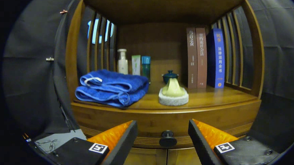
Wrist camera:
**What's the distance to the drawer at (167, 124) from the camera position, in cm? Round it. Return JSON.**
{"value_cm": 23}

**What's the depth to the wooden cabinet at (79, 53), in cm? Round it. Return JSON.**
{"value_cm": 90}

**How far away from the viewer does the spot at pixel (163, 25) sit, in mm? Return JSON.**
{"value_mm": 508}

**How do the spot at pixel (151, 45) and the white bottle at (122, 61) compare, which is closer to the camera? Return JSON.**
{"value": "white bottle at (122, 61)"}

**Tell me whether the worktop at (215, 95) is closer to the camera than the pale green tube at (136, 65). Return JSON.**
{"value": true}

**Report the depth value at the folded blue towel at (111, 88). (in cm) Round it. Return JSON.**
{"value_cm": 25}

